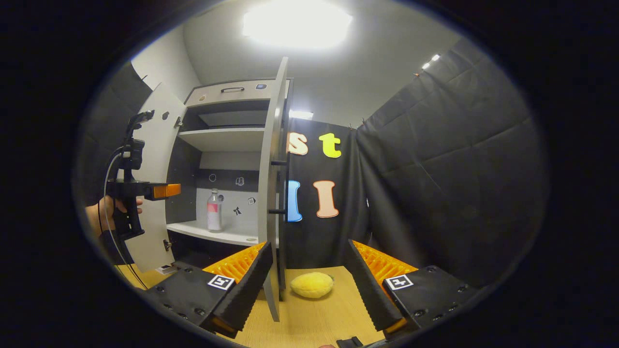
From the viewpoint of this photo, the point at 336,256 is 100.3 cm away.
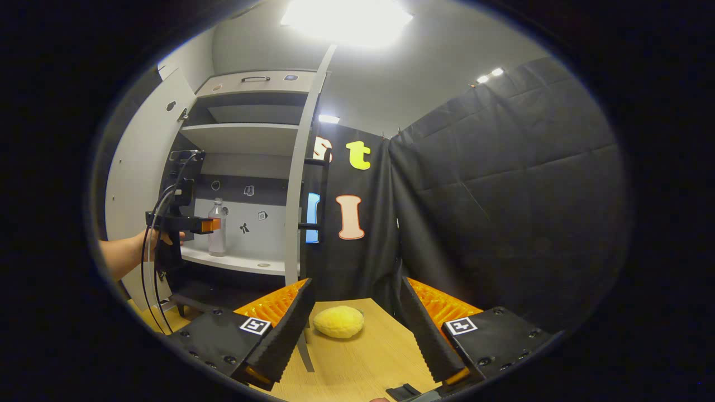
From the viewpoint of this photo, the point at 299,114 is 57.9 cm away.
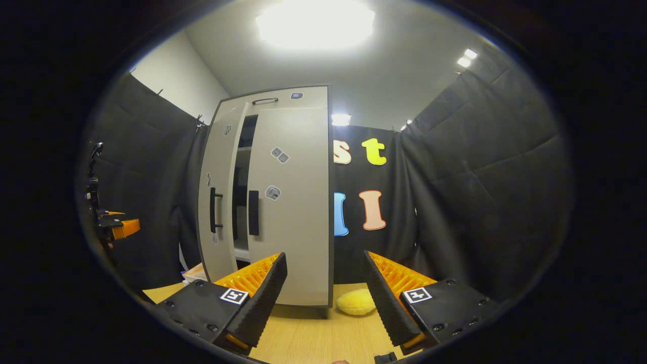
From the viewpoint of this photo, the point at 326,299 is 41.0 cm away.
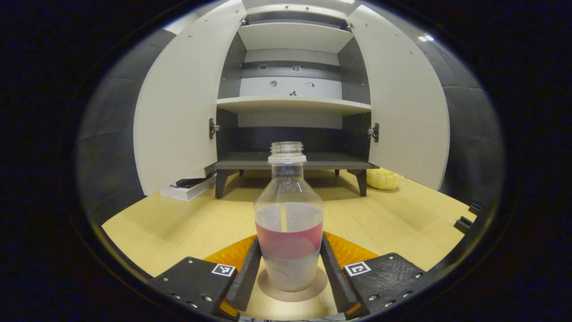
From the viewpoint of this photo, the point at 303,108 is 45.8 cm away.
